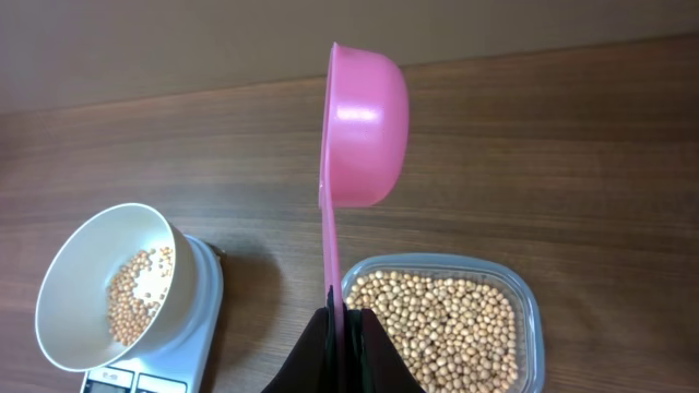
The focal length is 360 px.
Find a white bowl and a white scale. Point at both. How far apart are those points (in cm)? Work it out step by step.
White bowl: pixel (129, 228), depth ~ 41.2 cm
White scale: pixel (166, 371), depth ~ 37.7 cm
Offset in the image plane ~ 16.2 cm
Depth offset = 41.2 - 37.7 = 3.5 cm
Straight-line distance = sqrt(offset in the image plane**2 + depth offset**2) = sqrt(16.2**2 + 3.5**2) = 16.6 cm
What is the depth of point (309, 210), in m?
0.44
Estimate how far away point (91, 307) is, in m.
0.40
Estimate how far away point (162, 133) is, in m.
0.58
